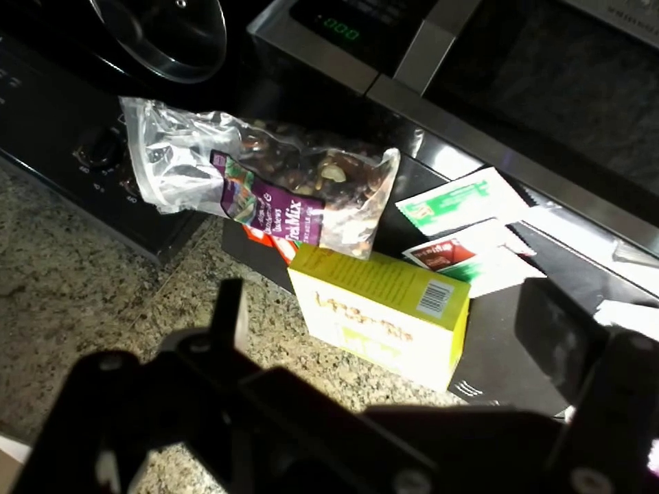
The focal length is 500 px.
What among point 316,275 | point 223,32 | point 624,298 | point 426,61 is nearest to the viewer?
point 426,61

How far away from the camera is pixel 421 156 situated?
1.187ft

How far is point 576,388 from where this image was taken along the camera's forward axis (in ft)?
0.445

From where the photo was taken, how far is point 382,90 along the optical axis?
1.134 feet

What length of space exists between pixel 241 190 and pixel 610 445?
33.9cm

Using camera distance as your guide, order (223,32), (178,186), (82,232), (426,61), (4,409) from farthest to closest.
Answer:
(82,232) → (4,409) → (223,32) → (178,186) → (426,61)

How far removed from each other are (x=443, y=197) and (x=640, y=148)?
17.0cm

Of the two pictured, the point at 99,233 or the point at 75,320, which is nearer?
the point at 75,320

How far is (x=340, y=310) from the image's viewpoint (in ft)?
1.557

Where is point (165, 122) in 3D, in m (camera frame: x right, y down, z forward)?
(-0.120, -0.091, 0.360)

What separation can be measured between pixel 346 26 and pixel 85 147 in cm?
39.7

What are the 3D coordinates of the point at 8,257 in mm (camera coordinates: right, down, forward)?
(-418, 14, 626)

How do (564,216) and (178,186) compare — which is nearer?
(564,216)

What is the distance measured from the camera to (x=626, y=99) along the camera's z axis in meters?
0.437

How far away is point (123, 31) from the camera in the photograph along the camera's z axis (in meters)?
0.556

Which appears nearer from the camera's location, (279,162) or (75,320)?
(279,162)

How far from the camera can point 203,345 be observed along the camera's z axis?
0.113 metres

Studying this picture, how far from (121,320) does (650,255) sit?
0.561 meters

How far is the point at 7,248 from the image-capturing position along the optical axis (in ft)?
2.065

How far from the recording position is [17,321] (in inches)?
23.43

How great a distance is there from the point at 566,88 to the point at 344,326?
288 millimetres

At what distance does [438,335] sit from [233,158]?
218mm

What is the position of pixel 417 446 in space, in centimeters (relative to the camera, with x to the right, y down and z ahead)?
(1.5, 3.4, 8.8)
